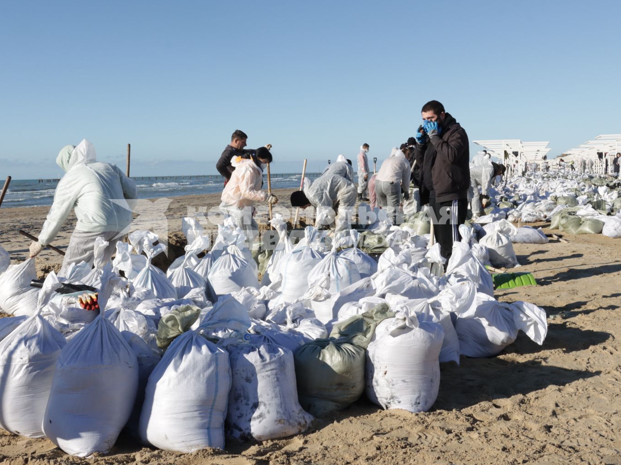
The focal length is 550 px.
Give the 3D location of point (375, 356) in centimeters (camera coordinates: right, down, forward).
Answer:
(28, 54, 243)

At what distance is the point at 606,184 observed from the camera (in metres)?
16.0

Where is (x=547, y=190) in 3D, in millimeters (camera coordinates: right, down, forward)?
(6135, -1102, 14673)

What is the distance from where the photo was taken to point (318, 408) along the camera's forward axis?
235 cm

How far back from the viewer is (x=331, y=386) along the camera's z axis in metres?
2.36

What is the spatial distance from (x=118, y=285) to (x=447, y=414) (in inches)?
75.6

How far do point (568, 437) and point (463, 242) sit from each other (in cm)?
212

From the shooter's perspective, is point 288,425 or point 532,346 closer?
point 288,425

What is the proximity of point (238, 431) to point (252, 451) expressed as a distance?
0.40 feet

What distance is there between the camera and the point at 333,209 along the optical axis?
7944 mm

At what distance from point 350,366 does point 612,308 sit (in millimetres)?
2599

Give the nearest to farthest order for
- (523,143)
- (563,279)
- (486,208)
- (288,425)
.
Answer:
(288,425), (563,279), (486,208), (523,143)

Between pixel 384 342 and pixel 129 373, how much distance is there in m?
1.07

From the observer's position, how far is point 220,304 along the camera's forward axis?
104 inches

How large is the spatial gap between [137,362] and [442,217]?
3.28 m

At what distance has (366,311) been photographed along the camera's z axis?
9.21 ft

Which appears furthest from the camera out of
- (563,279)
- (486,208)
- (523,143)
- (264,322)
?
(523,143)

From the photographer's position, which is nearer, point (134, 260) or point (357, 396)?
point (357, 396)

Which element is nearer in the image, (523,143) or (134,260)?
(134,260)

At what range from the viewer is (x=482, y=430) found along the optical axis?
7.35ft

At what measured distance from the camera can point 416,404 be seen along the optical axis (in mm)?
2401

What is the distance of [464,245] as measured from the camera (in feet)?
13.2

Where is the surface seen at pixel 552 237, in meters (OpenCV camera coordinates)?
(3.43, 0.07, 8.05)
